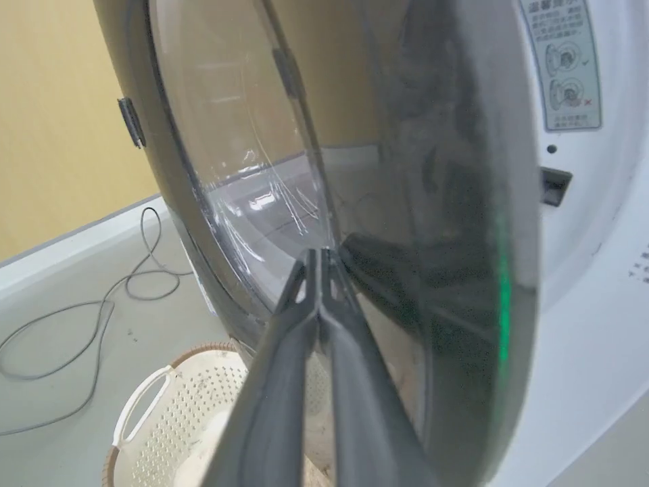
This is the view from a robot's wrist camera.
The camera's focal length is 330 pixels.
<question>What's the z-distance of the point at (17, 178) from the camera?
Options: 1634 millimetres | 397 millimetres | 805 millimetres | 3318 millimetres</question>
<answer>805 millimetres</answer>
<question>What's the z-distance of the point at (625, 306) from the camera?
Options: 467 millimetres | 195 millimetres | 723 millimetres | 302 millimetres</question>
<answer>195 millimetres</answer>
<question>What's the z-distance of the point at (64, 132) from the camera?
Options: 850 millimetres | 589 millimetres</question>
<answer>850 millimetres</answer>
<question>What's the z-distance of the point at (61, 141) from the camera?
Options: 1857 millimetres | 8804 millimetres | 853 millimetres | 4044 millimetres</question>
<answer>853 millimetres</answer>
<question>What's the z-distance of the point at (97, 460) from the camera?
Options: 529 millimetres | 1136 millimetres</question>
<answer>529 millimetres</answer>
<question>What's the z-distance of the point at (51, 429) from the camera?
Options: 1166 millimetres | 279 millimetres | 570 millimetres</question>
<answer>570 millimetres</answer>
